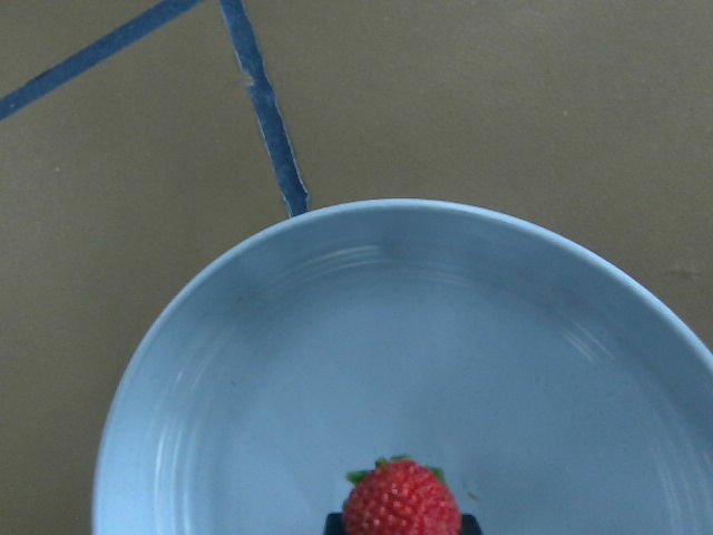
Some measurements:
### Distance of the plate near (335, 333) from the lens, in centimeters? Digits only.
17.4

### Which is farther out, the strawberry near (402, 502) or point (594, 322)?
point (594, 322)

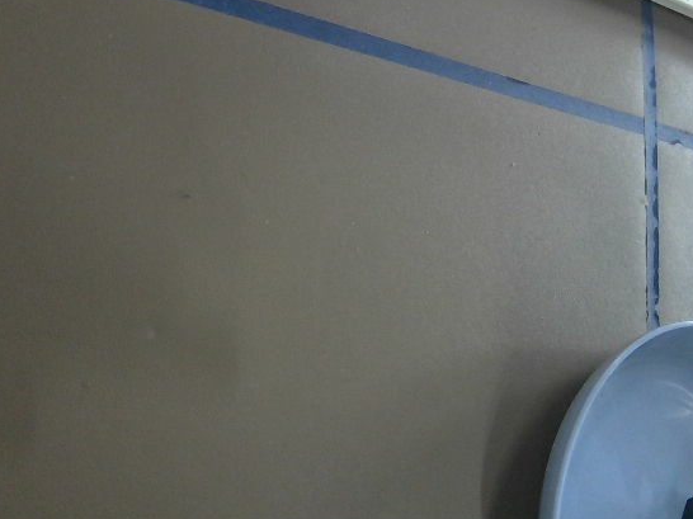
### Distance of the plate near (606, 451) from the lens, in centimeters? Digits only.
29.4

